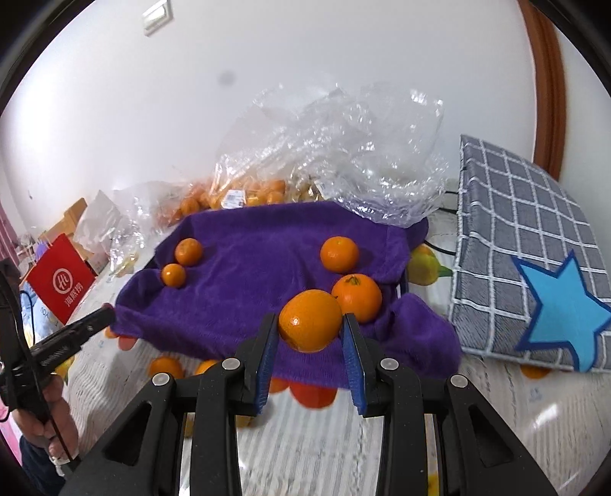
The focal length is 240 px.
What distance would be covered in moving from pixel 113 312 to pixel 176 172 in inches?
18.04

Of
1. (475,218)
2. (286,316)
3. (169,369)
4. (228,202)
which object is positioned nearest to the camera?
(286,316)

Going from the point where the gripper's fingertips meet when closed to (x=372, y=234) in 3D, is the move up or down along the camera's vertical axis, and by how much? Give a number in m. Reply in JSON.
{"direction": "up", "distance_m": 0.066}

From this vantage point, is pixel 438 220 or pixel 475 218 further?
pixel 438 220

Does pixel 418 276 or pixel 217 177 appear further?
pixel 217 177

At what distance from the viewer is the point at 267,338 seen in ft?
0.302

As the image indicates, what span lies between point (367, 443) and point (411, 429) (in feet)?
0.373

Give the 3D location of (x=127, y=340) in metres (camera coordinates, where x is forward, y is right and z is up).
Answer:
(0.222, -0.235, -0.104)

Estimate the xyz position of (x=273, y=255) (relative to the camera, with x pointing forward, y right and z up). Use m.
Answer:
(0.291, -0.045, 0.006)

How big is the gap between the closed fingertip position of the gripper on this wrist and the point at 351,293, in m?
0.063

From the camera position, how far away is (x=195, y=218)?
35.8cm

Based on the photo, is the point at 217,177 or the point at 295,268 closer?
the point at 295,268

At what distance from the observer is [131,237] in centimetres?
37.2

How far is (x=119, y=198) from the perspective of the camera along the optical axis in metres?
0.327

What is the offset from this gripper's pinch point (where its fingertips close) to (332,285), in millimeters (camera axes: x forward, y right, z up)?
(105, 21, 11)

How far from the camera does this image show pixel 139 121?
415 millimetres

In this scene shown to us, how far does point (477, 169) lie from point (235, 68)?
0.460 m

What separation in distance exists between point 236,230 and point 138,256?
22.8cm

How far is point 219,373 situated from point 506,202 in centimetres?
33.1

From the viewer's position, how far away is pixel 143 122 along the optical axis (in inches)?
16.45

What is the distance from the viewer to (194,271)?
11.56 inches

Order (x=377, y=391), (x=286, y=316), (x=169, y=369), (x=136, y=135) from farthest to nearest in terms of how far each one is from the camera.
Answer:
(x=136, y=135) → (x=169, y=369) → (x=286, y=316) → (x=377, y=391)

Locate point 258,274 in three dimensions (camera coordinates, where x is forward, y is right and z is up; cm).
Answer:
(26.8, -6.0, -1.7)

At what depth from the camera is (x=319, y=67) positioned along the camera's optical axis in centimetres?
31.9

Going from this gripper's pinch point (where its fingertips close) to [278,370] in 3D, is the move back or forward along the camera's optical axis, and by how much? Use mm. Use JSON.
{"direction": "forward", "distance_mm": 41}

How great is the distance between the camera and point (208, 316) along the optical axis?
0.232 m

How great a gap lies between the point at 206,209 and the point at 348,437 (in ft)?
1.555
